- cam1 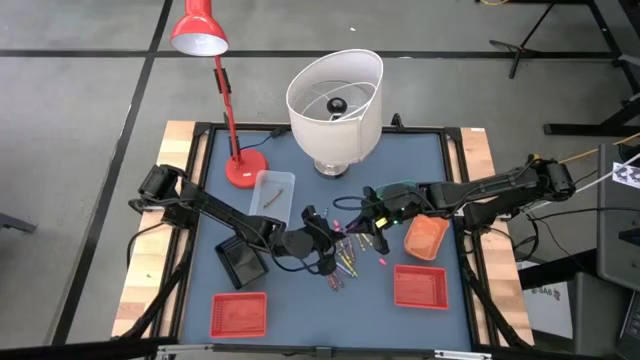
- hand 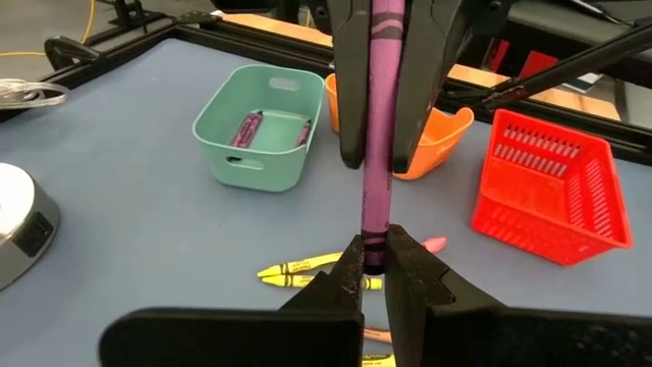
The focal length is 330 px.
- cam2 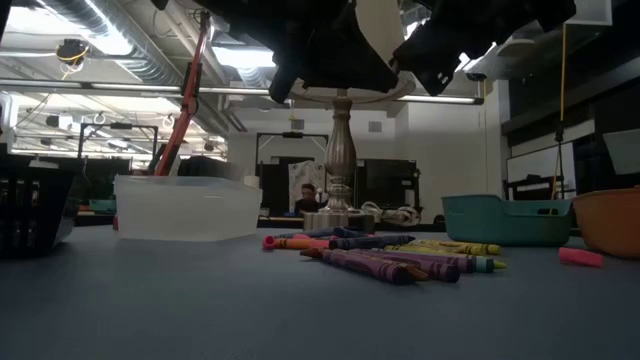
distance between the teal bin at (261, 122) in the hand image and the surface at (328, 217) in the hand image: 16.1cm.
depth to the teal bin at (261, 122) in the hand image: 39.9cm.
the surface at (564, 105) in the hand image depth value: 50.8cm.
